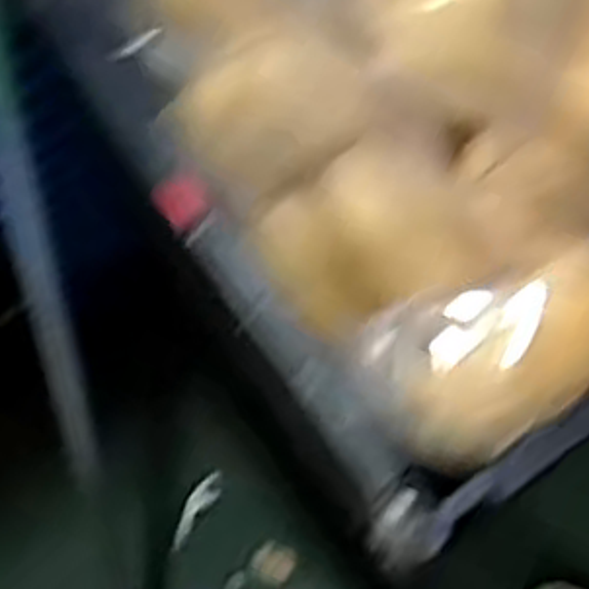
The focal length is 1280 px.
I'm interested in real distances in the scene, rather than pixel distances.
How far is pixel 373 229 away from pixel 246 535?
0.71 meters

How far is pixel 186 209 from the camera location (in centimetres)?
61.2

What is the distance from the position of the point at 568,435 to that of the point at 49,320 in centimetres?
43.2

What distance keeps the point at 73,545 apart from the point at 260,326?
2.181 feet

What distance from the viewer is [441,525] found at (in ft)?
1.87

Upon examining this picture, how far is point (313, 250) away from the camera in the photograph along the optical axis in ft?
2.29

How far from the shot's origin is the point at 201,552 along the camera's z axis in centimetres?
134.3

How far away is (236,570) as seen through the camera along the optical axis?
52.09 inches

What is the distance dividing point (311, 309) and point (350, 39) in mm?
150

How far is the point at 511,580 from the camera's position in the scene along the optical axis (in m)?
1.28

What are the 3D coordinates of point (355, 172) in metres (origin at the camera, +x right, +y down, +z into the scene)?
(0.033, -0.065, 0.674)

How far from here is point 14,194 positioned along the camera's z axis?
813mm

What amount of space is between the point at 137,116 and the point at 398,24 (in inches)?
6.51

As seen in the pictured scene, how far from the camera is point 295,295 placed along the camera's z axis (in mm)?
708

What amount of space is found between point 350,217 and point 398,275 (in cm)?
4.2

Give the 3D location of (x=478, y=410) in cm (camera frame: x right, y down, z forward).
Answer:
(9.5, 5.9, 66.7)

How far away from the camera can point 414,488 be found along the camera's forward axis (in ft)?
1.90

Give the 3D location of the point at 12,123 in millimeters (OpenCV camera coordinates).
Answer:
(-170, -103, 770)
